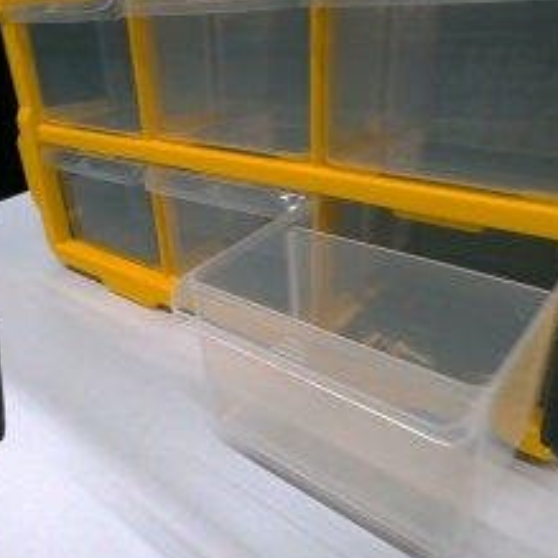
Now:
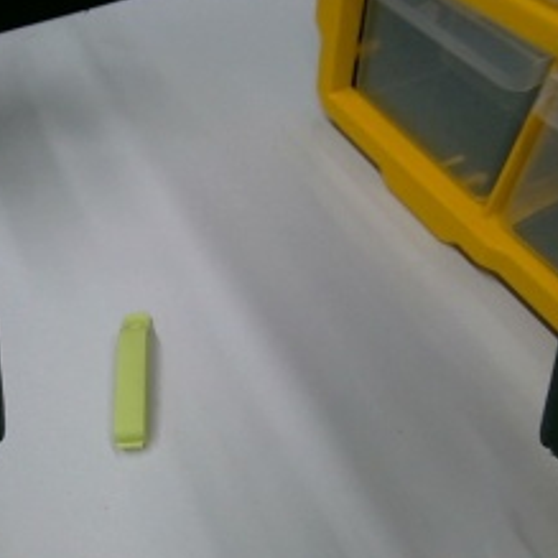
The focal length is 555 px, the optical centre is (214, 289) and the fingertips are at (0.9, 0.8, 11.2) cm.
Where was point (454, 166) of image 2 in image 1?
[142, 256]
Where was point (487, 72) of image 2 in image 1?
[120, 181]
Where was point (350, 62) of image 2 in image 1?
[65, 224]
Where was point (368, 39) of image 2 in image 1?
[73, 207]
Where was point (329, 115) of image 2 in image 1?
[64, 262]
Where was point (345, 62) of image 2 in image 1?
[61, 224]
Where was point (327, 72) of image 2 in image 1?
[51, 233]
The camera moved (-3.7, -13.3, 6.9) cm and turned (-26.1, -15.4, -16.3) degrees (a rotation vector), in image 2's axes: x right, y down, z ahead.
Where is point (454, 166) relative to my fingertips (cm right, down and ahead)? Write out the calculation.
Same point in image 1: (142, 256)
Lens distortion: small
With the camera's turn undone = (142, 256) rotated by (26.1, 15.4, 16.3) degrees = (348, -24)
Shift in y = -24 − 166 = -190 px
Pixels from centre = -24 − 289 = -313 px
Depth = (focal length × move down − pixels from centre × move ahead) ÷ shift = (555 × (-13.3) − (-313) × 6.9) ÷ (-190) = (-7381.5 − (-2159.7)) ÷ (-190) = -5221.8 ÷ (-190) = 27.5 cm
Right of the camera = (x − centre x) × depth ÷ focal length = (454 − 214) × 27.5 ÷ 555 = 11.9 cm
Down from the camera = (y − centre y) × depth ÷ focal length = (166 − 289) × 27.5 ÷ 555 = -6.1 cm
Offset = (right, down, depth) − fingertips = (11.9, -6.1, 27.5) − (0.9, 0.8, 11.2) = (11.0, -6.9, 16.3) cm
Would closing now pinch that exact spot? no
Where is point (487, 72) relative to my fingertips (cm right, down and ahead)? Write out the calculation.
Same point in image 1: (120, 181)
Lens distortion: small
With the camera's turn undone = (120, 181) rotated by (26.1, 15.4, 16.3) degrees = (351, -134)
Shift in y = -134 − 72 = -206 px
Pixels from centre = -134 − 289 = -423 px
Depth = (focal length × move down − pixels from centre × move ahead) ÷ shift = (555 × (-13.3) − (-423) × 6.9) ÷ (-206) = (-7381.5 − (-2918.7)) ÷ (-206) = -4462.8 ÷ (-206) = 21.7 cm
Right of the camera ≈ 10.8 cm
Down from the camera ≈ -8.6 cm
Offset = (right, down, depth) − fingertips = (10.8, -8.6, 21.7) − (0.9, 0.8, 11.2) = (9.9, -9.4, 10.5) cm
Would closing now pinch that exact spot? no
